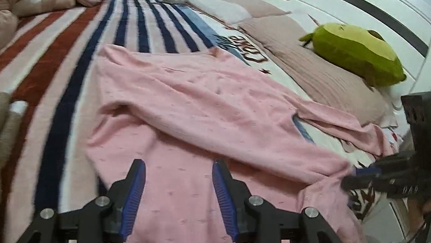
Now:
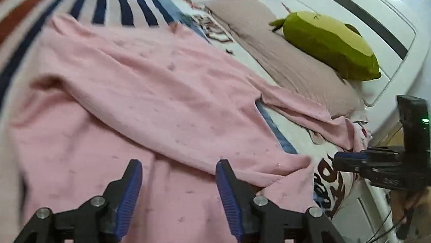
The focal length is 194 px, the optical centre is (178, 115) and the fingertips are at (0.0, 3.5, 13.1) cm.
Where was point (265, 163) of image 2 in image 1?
[306, 166]
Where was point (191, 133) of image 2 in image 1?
[241, 147]
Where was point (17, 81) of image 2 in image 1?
[80, 106]
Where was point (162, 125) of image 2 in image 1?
[218, 142]
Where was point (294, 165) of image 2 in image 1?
[335, 167]
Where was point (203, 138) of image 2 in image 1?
[251, 150]
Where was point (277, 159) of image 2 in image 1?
[318, 162]
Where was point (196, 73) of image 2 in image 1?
[239, 95]
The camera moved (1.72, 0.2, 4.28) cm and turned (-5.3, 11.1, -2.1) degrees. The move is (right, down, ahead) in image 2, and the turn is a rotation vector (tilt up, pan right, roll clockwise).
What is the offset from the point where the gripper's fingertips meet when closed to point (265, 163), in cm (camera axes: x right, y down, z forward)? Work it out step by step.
Same point in image 1: (306, 166)
Lens distortion: too large to triangulate
Depth: about 20.9 cm
Right of the camera: about 10.3 cm
Down from the camera: about 5.8 cm
Offset = (right, down, depth) - fingertips = (10.3, 5.8, 20.9) - (0.0, 3.5, 13.1) = (10.3, 2.3, 7.8) cm
Between the fingers? no
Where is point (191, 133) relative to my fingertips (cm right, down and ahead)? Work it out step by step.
Same point in image 1: (241, 147)
Lens distortion: small
With the camera's turn undone = (241, 147) rotated by (5.3, -11.1, 2.1) degrees = (200, 129)
Shift in x = 200 - 191 = 9 px, too small to triangulate
Depth: about 21.0 cm
Right of the camera = (x - centre x) * depth / focal length = (191 - 178) * 21.0 / 194 = 1.4 cm
Down from the camera = (y - centre y) * depth / focal length = (133 - 115) * 21.0 / 194 = 1.9 cm
Offset = (right, down, depth) - fingertips = (1.4, 1.9, 21.0) - (0.0, 3.5, 13.1) = (1.4, -1.6, 7.9) cm
Between the fingers? no
